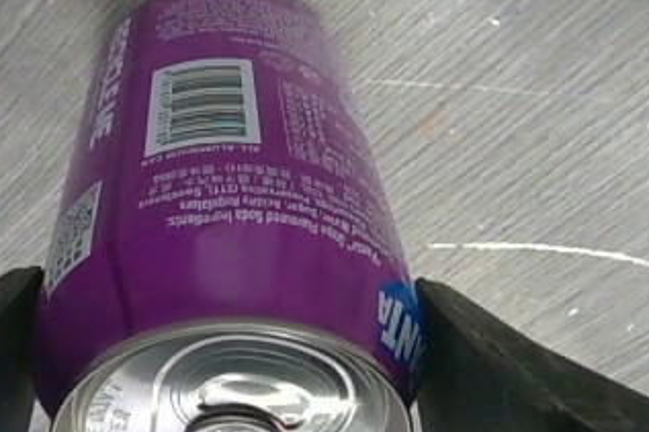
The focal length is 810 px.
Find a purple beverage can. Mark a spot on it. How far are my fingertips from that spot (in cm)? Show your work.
Where the fingertips would meet: at (225, 287), depth ≈ 14.9 cm
Purple beverage can: at (230, 334), depth ≈ 10.8 cm
Ahead = object depth - fingertip depth = 10.8 - 14.9 = -4.1 cm
Right of the fingertips ≈ 0.1 cm
Down from the fingertips ≈ 0.2 cm
Straight-line distance = sqrt(ahead^2 + right^2 + down^2) = sqrt((-4.1)^2 + 0.1^2 + 0.2^2) = 4.1 cm
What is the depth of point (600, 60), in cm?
21.2
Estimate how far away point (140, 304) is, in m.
0.11
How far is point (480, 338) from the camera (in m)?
0.11
